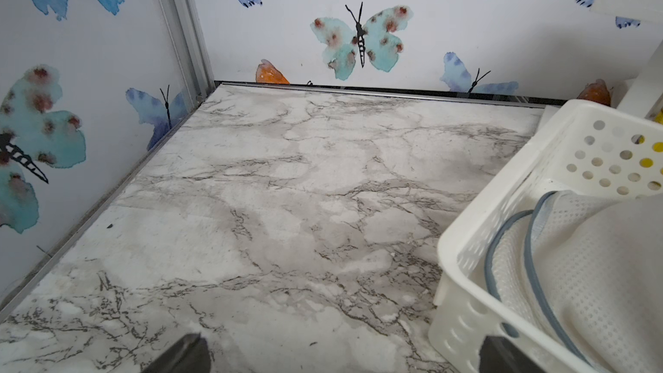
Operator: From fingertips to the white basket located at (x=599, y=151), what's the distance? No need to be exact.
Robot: 28 cm
